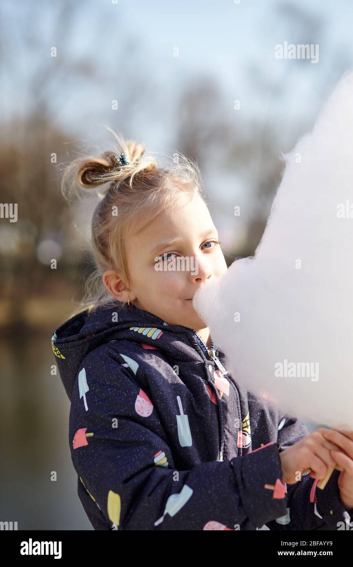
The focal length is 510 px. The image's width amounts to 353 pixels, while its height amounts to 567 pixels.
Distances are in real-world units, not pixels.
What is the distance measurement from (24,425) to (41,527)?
3.00 feet

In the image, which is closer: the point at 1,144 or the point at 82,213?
the point at 82,213

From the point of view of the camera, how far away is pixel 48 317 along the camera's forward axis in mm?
4266

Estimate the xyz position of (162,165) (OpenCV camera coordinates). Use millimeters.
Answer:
(-28, -238, 1020)

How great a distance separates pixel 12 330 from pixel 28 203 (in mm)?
1037

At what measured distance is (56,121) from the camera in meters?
4.08

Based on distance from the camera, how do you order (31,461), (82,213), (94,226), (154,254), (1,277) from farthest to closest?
1. (1,277)
2. (31,461)
3. (82,213)
4. (94,226)
5. (154,254)

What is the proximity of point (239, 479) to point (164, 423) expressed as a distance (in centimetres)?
16

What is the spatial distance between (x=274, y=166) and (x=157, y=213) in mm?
3662

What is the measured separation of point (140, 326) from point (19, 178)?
143 inches

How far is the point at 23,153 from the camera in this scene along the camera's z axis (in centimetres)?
416

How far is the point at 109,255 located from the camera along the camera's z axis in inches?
37.8

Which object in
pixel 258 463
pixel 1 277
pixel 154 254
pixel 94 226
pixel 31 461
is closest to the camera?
pixel 258 463

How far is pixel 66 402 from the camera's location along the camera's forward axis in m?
3.03

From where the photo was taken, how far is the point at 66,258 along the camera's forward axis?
380cm

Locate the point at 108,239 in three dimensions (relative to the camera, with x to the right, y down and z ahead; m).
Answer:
(-0.13, -0.08, 0.95)

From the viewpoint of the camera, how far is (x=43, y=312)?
166 inches

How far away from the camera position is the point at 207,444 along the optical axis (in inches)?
31.3

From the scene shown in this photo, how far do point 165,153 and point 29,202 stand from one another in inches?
130

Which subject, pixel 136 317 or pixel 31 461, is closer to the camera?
pixel 136 317

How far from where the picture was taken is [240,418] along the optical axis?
852mm

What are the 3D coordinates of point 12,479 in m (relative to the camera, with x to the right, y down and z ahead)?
(-0.71, 0.85, 2.19)

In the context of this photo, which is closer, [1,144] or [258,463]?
[258,463]
